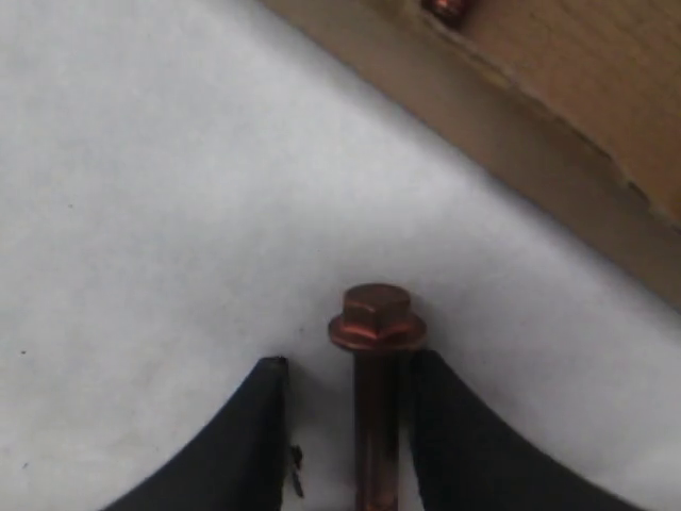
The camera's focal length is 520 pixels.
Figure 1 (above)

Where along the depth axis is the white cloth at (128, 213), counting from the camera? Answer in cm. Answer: 10.6 centimetres
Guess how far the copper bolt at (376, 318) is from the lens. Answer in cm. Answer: 9.1 centimetres
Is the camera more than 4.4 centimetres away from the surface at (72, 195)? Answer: Yes
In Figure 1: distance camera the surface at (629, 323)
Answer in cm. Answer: 11.6 centimetres
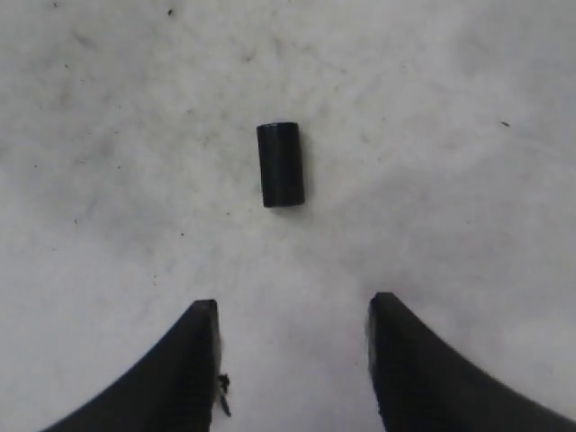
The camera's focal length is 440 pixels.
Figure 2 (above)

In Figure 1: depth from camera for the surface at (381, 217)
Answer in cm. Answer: 11.0 centimetres
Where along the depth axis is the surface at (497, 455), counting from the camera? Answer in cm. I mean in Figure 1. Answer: 7.2 centimetres
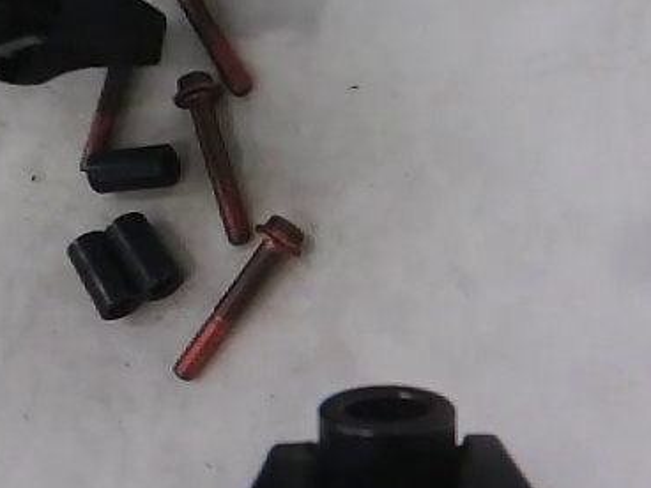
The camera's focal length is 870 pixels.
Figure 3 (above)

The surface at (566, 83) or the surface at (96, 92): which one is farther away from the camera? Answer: The surface at (96, 92)
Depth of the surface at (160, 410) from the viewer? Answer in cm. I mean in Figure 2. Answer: 7.3 centimetres
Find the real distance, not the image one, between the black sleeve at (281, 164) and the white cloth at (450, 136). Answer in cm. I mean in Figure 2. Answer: 7.5 centimetres
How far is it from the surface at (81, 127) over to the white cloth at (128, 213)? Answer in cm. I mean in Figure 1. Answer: 1.9 centimetres
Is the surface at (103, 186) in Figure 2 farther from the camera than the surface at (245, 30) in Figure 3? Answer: No
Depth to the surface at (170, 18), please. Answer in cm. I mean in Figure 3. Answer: 39.1 centimetres
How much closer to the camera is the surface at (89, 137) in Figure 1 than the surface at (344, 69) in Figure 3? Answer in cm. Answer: 25.4 centimetres
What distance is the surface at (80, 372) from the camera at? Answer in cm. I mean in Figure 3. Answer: 36.7 centimetres
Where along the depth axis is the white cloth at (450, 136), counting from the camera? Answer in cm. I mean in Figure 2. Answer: 19.3 centimetres
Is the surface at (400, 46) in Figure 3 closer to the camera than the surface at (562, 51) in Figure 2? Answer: No
